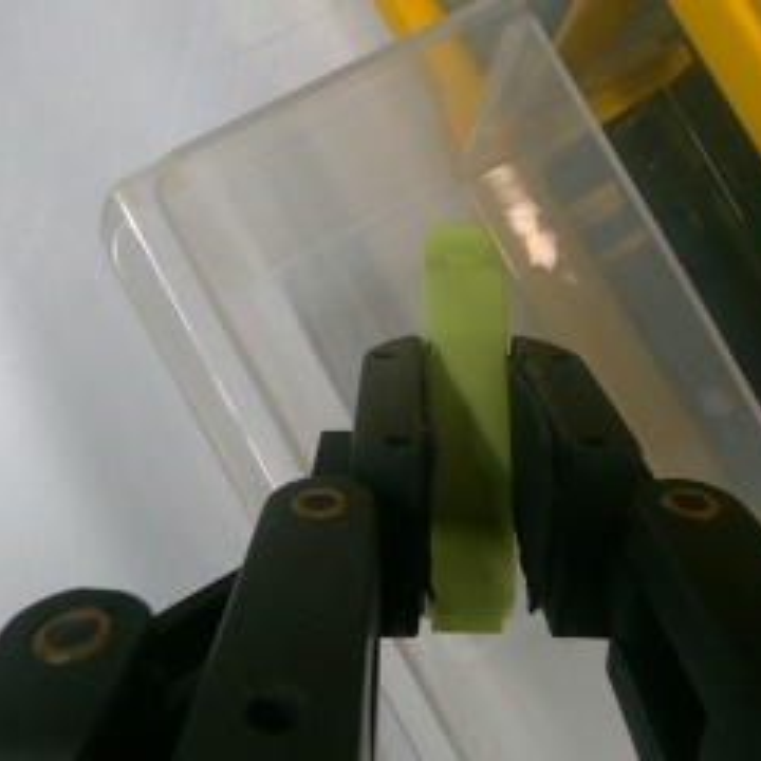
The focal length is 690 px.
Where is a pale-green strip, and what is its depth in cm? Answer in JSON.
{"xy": [464, 280], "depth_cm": 9.9}
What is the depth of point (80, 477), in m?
0.196
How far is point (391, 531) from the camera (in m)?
0.078
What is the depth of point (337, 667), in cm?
5.2
